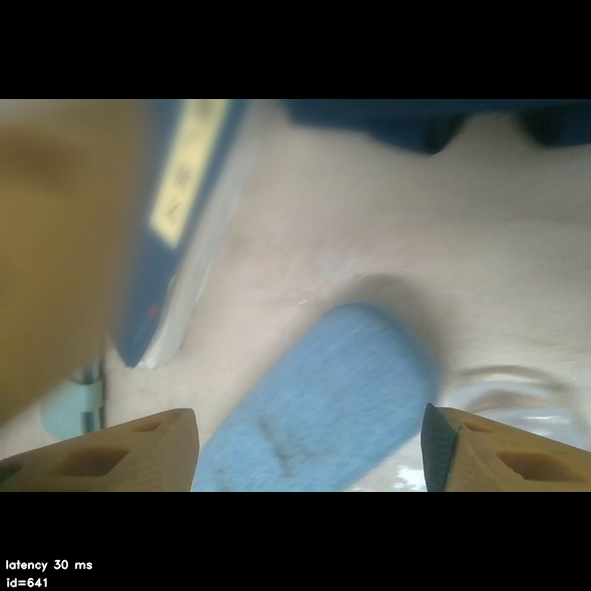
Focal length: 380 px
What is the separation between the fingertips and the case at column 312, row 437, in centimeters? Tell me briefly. My estimate: 6.8cm.
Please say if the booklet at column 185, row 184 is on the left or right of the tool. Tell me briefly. left
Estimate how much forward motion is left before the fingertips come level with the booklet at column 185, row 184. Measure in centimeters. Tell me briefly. Close to 14.1cm.
